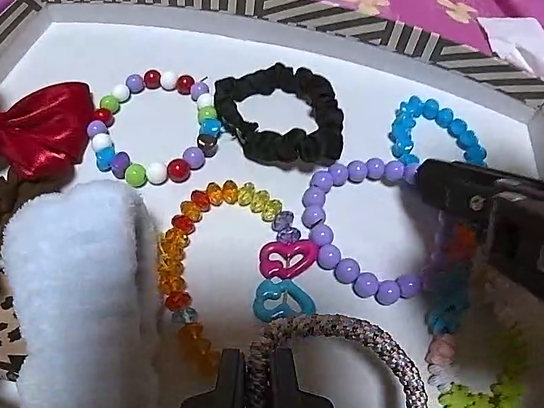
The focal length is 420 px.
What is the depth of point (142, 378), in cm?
11.4
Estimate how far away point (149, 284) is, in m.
0.139
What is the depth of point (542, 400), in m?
0.145
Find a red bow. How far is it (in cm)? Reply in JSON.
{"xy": [41, 136], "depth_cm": 16.0}
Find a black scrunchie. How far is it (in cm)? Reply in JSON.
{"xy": [264, 146], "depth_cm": 17.8}
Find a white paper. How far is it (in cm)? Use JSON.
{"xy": [521, 41], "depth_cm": 24.6}
